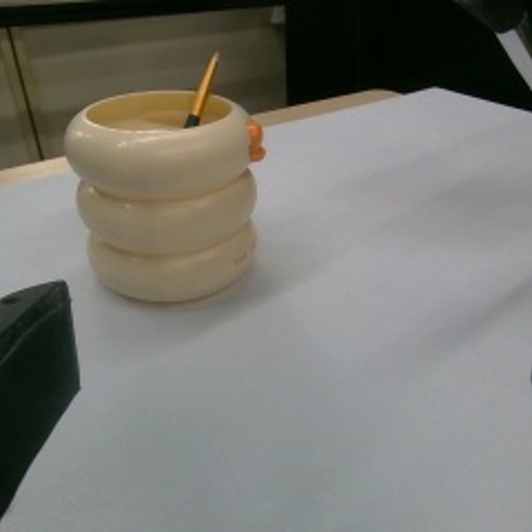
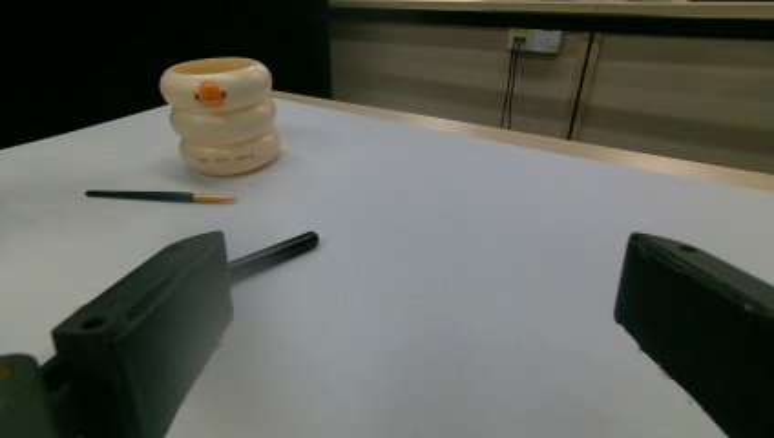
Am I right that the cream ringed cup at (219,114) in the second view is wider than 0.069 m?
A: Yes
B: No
A
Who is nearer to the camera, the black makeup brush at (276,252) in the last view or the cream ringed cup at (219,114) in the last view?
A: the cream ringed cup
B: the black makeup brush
B
